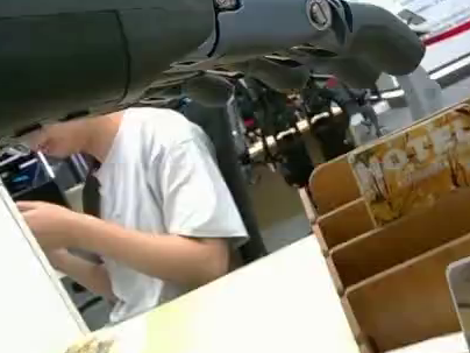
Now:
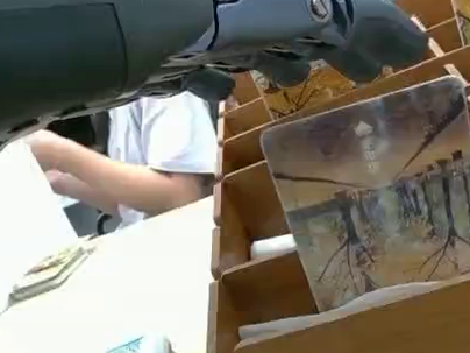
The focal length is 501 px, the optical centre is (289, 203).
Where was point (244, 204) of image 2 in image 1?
[368, 315]
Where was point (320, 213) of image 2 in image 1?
out of view
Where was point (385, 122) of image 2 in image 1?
out of view
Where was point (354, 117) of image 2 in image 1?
out of view
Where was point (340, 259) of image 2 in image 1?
out of view
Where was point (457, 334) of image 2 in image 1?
out of view
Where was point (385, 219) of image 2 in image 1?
out of view
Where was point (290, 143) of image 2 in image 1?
out of view
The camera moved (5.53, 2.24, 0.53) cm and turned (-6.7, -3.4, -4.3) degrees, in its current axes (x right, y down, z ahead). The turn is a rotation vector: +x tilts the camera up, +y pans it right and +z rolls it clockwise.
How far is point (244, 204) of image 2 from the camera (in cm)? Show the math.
Match in image 1: (368, 315)
Lens distortion: small
Without the rotation = (368, 315) rotated by (6.7, 3.4, 4.3) degrees = (391, 262)
Shift in x = 391 - 244 = 147 px
Pixels from centre = 391 - 289 = 102 px
Depth = (focal length × move right - pixels from centre × move ahead) / shift = (501 × 5.53 - 102 × 0.53) / 147 = (2770.53 - 54.06) / 147 = 2716.47 / 147 = 18.5 cm
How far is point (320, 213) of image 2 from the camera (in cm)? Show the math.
Match in image 1: out of view, so can't triangulate
Estimated depth ≈ 13.1 cm
